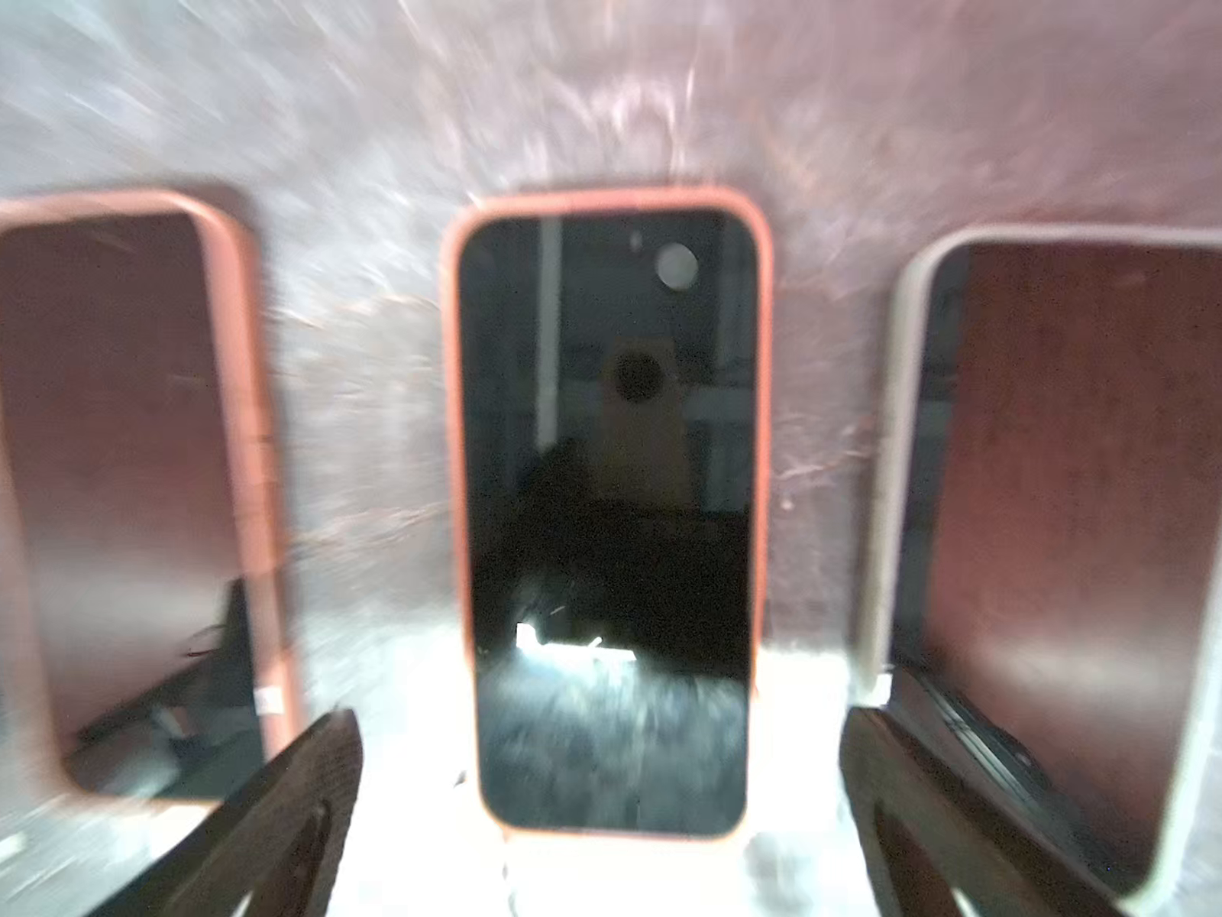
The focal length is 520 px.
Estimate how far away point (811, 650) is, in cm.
13.5
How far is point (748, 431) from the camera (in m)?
0.124
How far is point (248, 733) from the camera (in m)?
0.141
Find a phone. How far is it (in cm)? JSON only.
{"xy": [605, 291], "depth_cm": 12.3}
